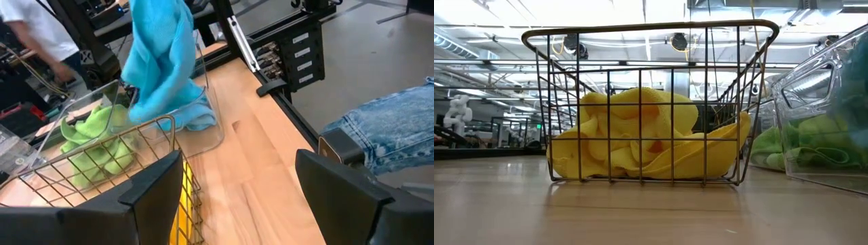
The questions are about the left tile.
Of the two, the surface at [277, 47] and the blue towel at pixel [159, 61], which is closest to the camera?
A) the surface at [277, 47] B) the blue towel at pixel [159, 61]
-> B) the blue towel at pixel [159, 61]
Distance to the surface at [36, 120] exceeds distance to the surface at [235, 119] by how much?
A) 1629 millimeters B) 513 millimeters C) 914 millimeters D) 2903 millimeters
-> D) 2903 millimeters
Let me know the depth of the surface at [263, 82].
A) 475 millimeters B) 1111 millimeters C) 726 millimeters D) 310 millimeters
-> A) 475 millimeters
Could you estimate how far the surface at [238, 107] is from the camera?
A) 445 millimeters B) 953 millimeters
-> A) 445 millimeters
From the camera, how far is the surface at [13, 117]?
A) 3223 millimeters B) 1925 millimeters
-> A) 3223 millimeters
